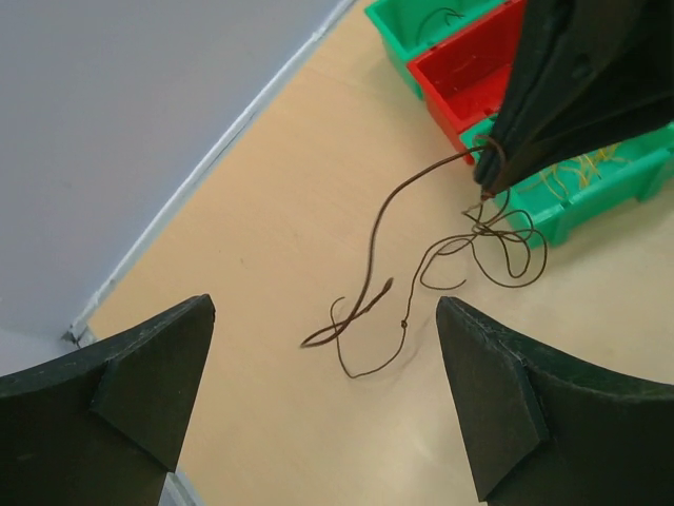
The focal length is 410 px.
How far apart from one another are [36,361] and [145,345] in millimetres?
581

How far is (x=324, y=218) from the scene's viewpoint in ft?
1.680

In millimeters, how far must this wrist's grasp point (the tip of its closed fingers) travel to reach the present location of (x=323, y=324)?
316

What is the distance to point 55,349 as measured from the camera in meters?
0.594

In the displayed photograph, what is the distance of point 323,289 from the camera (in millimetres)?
477

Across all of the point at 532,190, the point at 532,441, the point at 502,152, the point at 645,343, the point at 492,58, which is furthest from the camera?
the point at 492,58

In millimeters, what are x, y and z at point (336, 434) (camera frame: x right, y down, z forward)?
(-4, 176, 411)

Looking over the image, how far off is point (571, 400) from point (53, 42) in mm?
566

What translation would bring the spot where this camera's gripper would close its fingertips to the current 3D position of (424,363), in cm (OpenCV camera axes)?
(8.9, 8.6, 25.6)

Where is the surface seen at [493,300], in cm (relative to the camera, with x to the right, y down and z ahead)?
(15.0, 4.1, 40.3)

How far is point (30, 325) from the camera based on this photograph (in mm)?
581

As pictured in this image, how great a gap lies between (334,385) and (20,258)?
1.438 ft

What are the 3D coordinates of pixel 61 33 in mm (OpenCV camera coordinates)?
(-299, -242, 438)

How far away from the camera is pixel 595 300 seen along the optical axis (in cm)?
37.1

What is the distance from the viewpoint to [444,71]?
466mm

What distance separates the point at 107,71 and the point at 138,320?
1.043 feet

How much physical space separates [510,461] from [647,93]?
0.139 m

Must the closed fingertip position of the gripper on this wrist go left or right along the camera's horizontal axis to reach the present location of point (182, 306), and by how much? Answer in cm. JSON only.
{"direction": "left", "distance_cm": 4.4}

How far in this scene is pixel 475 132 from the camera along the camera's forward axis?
389mm

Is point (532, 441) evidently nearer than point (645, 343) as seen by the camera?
Yes

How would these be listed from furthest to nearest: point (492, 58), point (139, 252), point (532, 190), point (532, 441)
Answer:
point (139, 252) → point (492, 58) → point (532, 190) → point (532, 441)

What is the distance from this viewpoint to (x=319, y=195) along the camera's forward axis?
528 millimetres

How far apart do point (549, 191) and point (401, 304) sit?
19.0 cm

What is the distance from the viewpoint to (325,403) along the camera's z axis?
0.426 m

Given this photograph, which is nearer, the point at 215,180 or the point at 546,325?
the point at 546,325

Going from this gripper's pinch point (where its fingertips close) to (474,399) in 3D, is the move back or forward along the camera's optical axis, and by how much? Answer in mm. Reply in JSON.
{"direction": "back", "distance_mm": 37}
